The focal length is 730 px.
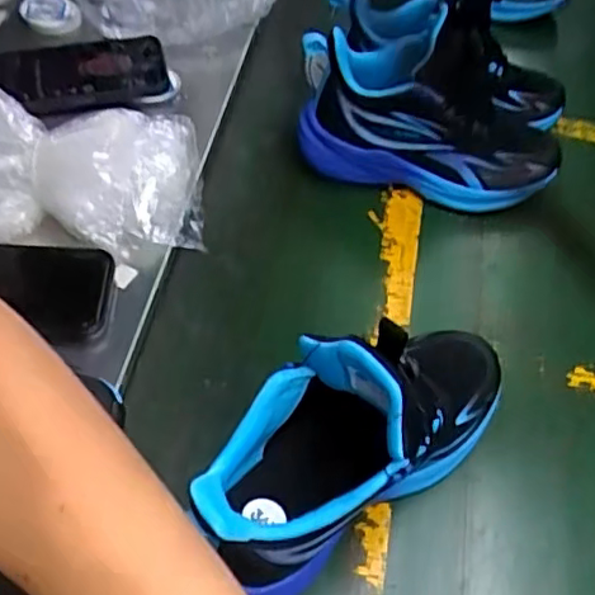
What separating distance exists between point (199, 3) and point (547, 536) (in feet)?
1.894

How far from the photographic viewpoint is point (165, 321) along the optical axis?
55.1 cm

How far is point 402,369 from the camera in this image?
37.0cm

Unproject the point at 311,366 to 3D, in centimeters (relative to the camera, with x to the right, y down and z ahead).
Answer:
(0.8, 3.8, 40.5)

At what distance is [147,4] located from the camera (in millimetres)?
715

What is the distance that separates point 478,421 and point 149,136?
1.088 ft

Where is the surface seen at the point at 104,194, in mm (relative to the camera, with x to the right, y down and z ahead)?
(-141, -75, 542)

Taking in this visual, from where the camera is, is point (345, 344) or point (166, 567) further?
point (345, 344)

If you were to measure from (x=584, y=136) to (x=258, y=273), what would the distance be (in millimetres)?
382

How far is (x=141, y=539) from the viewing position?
0.237 meters

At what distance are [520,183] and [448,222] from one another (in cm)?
7.0

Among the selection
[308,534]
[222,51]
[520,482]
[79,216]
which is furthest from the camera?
[222,51]

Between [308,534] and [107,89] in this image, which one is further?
[107,89]

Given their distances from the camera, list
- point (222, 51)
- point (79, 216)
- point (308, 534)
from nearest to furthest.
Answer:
1. point (308, 534)
2. point (79, 216)
3. point (222, 51)

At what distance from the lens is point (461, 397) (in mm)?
456

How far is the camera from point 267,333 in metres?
0.549

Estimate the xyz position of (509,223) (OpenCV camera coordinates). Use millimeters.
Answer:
(191, -66, 656)

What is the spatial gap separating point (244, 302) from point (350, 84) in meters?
0.213

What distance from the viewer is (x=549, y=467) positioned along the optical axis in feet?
1.610

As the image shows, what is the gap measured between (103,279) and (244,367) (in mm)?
120

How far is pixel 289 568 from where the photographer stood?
15.21 inches

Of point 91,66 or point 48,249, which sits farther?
point 91,66

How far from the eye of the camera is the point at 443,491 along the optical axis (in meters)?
0.472
